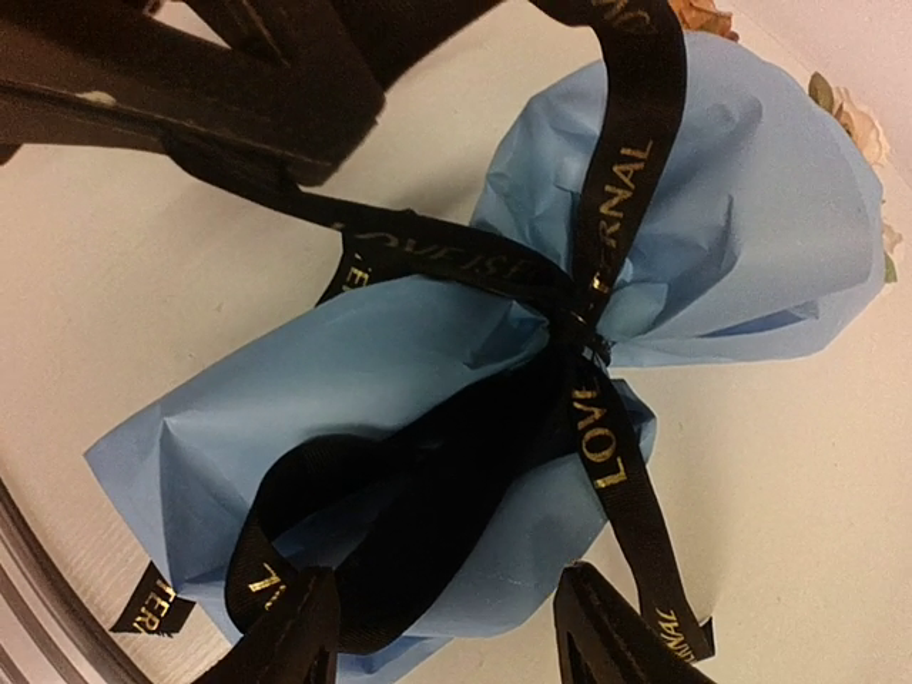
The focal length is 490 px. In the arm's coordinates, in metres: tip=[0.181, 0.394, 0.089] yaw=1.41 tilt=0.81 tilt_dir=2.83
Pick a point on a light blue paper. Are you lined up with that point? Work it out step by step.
Light blue paper: at (755, 260)
Going straight down, the gripper lands at: (446, 579)
Offset right in the image ≈ 0.086 m
Offset up in the image ≈ 0.079 m
Image right, in the arm's axes = (cos(yaw), sin(yaw)) = (cos(1.41), sin(1.41)) = (0.160, 0.987)
Image up, in the arm's axes = (-sin(yaw), cos(yaw)) = (-0.987, 0.160)
Move = offset right × image right + offset up × image up = 0.086 × (0.160, 0.987) + 0.079 × (-0.987, 0.160) = (-0.064, 0.098) m
New position = tip + move = (0.181, 0.394) + (-0.064, 0.098) = (0.117, 0.492) m
Distance to move = √((-0.064)² + 0.098²) = 0.117 m
Lined up (within 0.02 m)? 0.117 ≥ 0.02, so no
